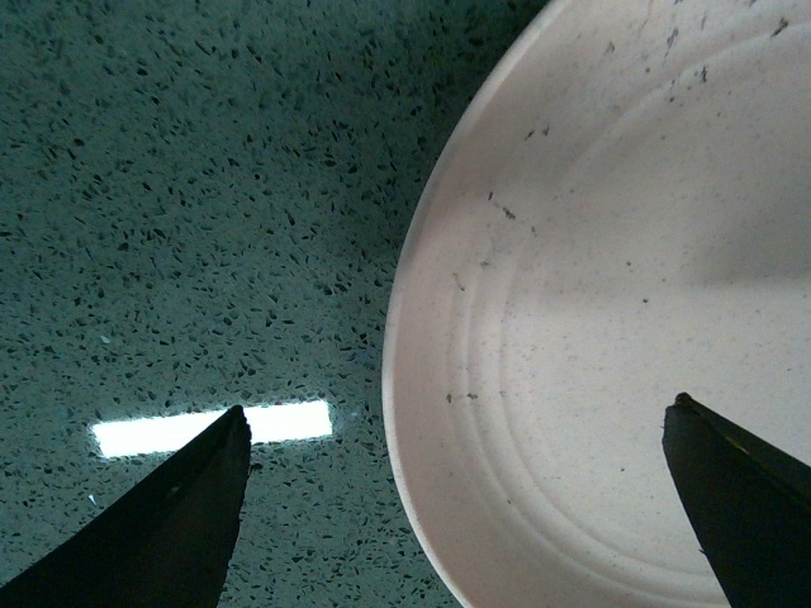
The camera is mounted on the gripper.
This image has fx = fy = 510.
- my fingertips and the cream-beige round matte plate at [606, 259]: how far apart, in inches?
- 2.5 inches.
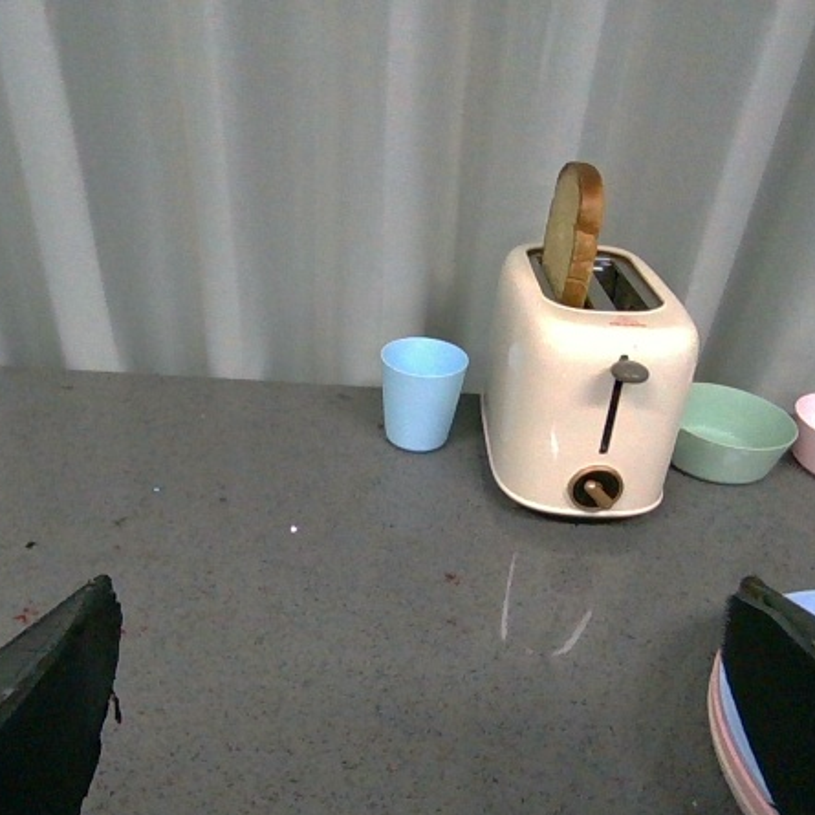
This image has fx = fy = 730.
- my fingertips and the pink plate at [749, 792]: how far apart, in inches?
- 13.6 inches.
